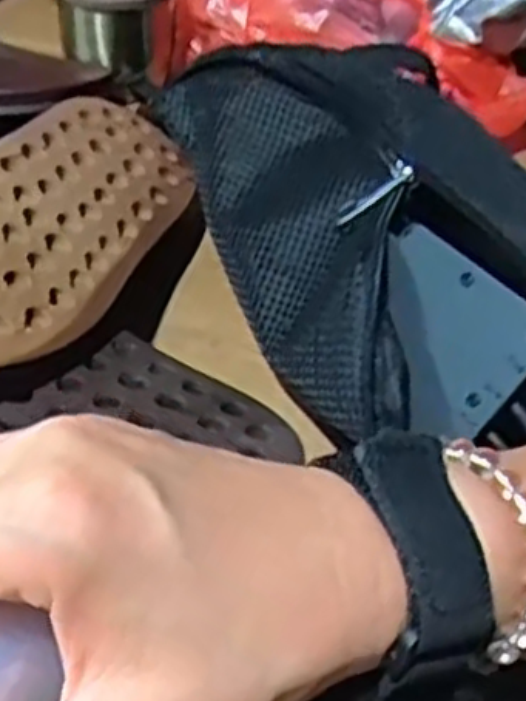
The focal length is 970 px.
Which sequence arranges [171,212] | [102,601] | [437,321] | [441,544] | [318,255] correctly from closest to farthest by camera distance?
[102,601] < [441,544] < [437,321] < [318,255] < [171,212]

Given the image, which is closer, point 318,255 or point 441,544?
point 441,544

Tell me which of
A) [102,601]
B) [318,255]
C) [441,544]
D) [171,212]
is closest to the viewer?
[102,601]

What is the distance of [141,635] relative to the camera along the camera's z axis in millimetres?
195

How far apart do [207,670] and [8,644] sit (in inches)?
1.93

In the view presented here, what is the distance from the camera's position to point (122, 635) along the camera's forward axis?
0.195 meters

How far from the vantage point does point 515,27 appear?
2.006 ft

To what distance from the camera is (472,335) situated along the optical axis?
13.99 inches

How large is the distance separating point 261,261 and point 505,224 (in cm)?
10.1

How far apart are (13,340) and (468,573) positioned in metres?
0.185

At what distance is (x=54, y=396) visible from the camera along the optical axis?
348mm

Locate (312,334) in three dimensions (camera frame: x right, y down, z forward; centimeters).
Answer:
(1.8, -0.5, 38.1)

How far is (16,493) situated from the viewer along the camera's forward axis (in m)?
0.189

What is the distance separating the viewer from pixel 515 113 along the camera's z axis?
1.865ft

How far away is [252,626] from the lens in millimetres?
200

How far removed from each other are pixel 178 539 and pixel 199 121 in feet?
1.079

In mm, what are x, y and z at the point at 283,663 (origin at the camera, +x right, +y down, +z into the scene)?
(4, 67, 204)

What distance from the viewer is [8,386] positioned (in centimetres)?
34.4

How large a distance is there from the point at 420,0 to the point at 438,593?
17.77 inches

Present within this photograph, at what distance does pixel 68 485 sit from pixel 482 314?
204 millimetres

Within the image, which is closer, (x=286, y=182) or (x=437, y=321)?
(x=437, y=321)

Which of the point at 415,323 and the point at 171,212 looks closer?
the point at 415,323

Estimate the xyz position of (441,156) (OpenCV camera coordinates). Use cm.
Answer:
(7.0, -7.5, 40.5)
